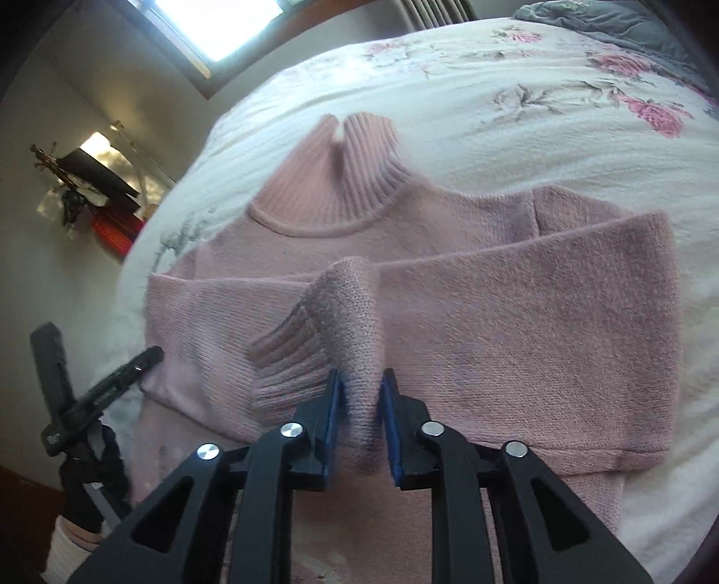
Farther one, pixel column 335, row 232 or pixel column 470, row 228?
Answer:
The farther one is pixel column 335, row 232.
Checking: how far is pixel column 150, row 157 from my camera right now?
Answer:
Somewhere near 1663 mm.
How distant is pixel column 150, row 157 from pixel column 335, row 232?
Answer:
~2658 mm
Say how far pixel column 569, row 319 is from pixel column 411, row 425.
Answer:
Just about 112 mm.
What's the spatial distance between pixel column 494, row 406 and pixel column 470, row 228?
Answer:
Roughly 118 mm in a straight line.
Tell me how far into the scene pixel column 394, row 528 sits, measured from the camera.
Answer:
Pixel column 394, row 528 sits about 121 mm away.
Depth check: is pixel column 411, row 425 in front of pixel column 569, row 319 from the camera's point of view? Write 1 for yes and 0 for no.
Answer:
1
